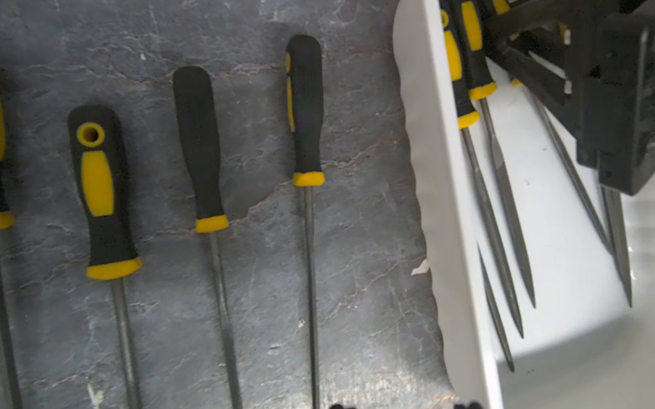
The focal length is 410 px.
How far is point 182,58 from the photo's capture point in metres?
0.19

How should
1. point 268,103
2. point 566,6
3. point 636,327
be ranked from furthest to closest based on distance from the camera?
1. point 636,327
2. point 268,103
3. point 566,6

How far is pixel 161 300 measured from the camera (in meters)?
0.19

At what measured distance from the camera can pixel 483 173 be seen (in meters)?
0.21

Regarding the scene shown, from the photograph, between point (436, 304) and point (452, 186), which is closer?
point (452, 186)

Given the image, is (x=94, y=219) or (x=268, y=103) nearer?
(x=94, y=219)

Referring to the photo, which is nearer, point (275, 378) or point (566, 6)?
point (566, 6)

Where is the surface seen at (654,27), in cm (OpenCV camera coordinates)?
(9.7, -5.0, 10.5)

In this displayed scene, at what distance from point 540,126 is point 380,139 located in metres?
0.10

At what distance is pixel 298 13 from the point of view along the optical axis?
0.20 meters

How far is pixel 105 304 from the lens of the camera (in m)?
0.18

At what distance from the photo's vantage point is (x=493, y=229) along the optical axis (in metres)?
0.21

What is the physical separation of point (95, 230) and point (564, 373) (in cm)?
23.8

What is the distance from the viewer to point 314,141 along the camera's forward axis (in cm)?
18.3

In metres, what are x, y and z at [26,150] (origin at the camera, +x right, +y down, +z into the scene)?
(-0.111, -0.020, 0.178)

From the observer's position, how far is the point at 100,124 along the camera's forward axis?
0.17 meters

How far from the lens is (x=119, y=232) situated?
174 mm

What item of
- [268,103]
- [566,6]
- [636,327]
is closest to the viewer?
[566,6]

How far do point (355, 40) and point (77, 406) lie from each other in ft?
0.61

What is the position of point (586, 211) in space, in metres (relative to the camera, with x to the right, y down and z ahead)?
(0.157, 0.005, 0.225)

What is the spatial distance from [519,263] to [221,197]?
0.518 feet

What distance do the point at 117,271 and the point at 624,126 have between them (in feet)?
0.62

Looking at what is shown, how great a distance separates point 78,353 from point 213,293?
2.02 inches
